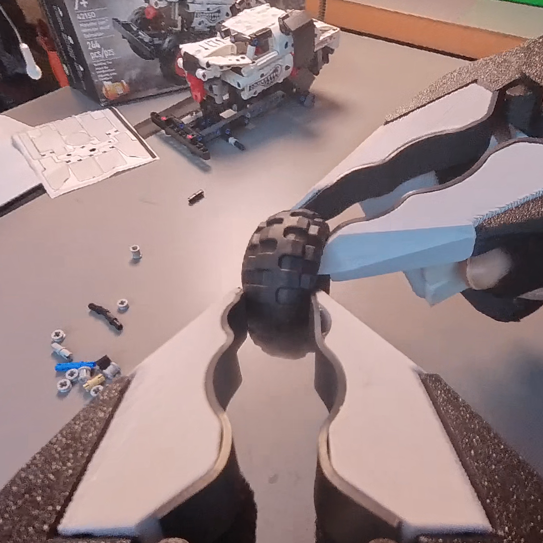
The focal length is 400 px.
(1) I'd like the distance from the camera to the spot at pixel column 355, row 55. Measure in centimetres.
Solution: About 59.1 centimetres.
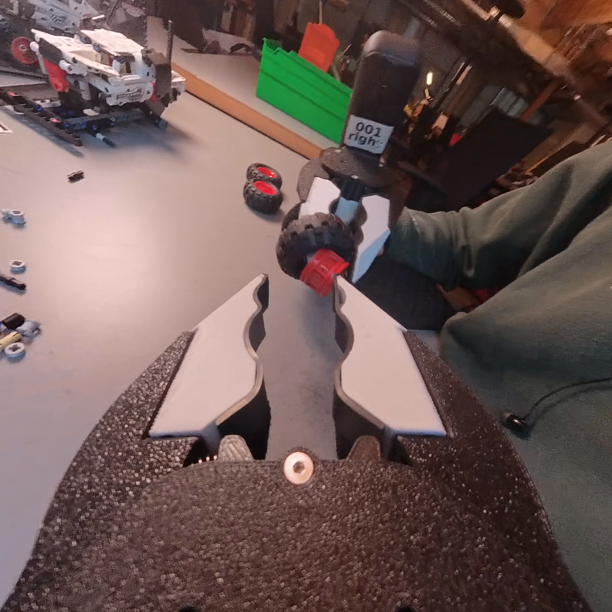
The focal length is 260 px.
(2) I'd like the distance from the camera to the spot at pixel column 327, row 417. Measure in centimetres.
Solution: About 20.6 centimetres.
